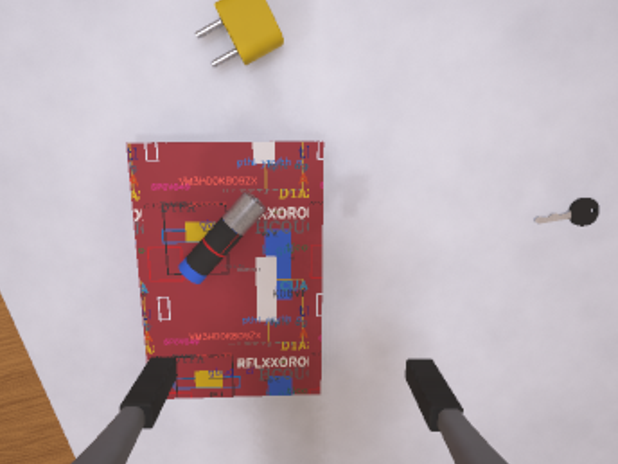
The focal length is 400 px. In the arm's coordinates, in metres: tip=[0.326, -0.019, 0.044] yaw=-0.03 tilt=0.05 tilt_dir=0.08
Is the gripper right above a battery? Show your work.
Battery: pixel (221, 238)
Spot straight below the gripper: (282, 262)
Error right in the picture ≈ -0.038 m
Error up in the picture ≈ 0.022 m
Picture right, in the arm's axes = (cos(yaw), sin(yaw)) = (cos(-0.03), sin(-0.03)) = (1.000, -0.030)
Picture up, in the arm's axes = (-sin(yaw), cos(yaw)) = (0.030, 1.000)
Move = error right × picture right + error up × picture up = -0.038 × (1.000, -0.030) + 0.022 × (0.030, 1.000) = (-0.037, 0.023) m
Goal = tip + move = (0.326, -0.019) + (-0.037, 0.023) = (0.289, 0.004) m
Length of the move = √((-0.037)² + 0.023²) = 0.044 m
Lined up (within 0.02 m)? 0.044 ≥ 0.02, so no
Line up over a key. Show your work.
Key: pixel (575, 213)
Spot straight below the gripper: (282, 262)
Error right in the picture ≈ 0.213 m
Error up in the picture ≈ 0.029 m
Picture right, in the arm's axes = (cos(yaw), sin(yaw)) = (cos(-0.03), sin(-0.03)) = (1.000, -0.030)
Picture up, in the arm's axes = (-sin(yaw), cos(yaw)) = (0.030, 1.000)
Move = error right × picture right + error up × picture up = 0.213 × (1.000, -0.030) + 0.029 × (0.030, 1.000) = (0.214, 0.023) m
Goal = tip + move = (0.326, -0.019) + (0.214, 0.023) = (0.540, 0.004) m
Length of the move = √(0.214² + 0.023²) = 0.215 m
Lined up before moving (within 0.02 m)? 0.215 ≥ 0.02, so no
